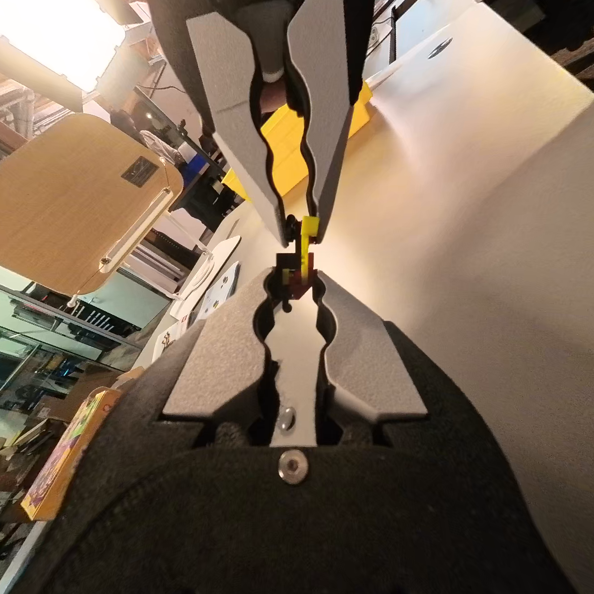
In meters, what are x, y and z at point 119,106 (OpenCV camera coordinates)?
(-0.564, -0.605, 0.793)

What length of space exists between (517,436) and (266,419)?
153 millimetres

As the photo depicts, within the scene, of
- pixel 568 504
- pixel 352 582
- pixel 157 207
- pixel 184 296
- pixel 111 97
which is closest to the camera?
pixel 352 582

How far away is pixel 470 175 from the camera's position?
7.76 inches

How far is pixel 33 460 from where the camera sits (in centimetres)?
187.6

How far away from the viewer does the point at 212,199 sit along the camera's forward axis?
276.3 centimetres

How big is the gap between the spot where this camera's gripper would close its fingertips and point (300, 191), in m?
0.360

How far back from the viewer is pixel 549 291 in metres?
0.120

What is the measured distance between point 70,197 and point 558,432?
2.202 feet

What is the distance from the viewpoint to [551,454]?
9.2cm

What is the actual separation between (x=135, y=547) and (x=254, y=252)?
431mm

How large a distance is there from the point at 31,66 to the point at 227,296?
83.5 cm

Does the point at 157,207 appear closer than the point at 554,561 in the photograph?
No

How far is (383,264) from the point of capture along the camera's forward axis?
207 mm

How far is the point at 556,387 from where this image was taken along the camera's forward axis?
10.1 centimetres

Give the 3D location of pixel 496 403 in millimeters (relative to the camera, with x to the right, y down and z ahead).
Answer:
(88, 47, 111)

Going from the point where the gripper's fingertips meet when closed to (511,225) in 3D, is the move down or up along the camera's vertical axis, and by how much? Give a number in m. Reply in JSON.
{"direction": "up", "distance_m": 0.028}

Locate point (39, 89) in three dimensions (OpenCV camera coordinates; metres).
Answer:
(-0.677, -0.545, 0.655)

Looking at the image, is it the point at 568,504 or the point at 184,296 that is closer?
the point at 568,504

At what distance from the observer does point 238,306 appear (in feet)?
0.335

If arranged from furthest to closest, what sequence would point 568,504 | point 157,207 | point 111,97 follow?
point 111,97, point 157,207, point 568,504

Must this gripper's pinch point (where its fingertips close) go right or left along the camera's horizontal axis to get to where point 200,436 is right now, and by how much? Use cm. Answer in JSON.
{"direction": "left", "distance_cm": 2.3}

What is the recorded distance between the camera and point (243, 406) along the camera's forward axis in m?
0.067

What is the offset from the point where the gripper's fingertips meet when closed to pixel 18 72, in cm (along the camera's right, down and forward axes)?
(-68.4, -53.7, 46.0)

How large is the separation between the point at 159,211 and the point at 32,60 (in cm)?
56.9

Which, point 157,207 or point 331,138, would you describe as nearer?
point 331,138

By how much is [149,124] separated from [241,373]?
13.198ft
